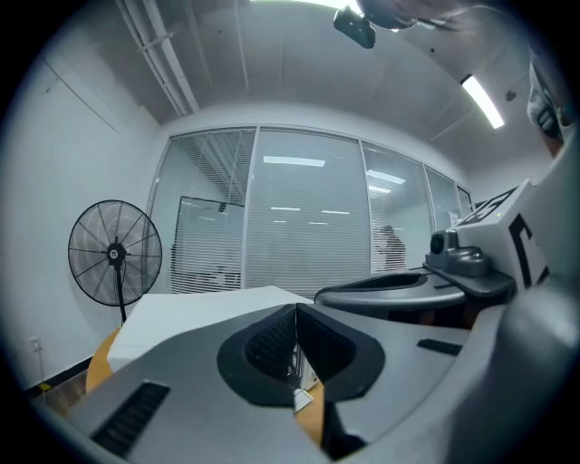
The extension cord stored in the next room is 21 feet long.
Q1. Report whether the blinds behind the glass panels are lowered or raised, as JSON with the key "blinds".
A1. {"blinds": "lowered"}

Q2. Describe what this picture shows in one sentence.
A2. A fisheye view over grey gripper parts shows a white-walled room with a black standing fan on the left, a white surface in the middle and a row of glass panels with blinds at the back.

Q3. Find out if the point at pixel x=195, y=314 is farther than 40 cm from the camera
Yes or no?
A3. No.

Q4. Give me the depth of the surface at x=408, y=188. Reply in plain English.
A4. Roughly 126.1 cm from the viewpoint.

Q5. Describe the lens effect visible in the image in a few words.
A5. Strong fisheye distortion with dark corners

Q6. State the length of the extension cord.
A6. 21 feet

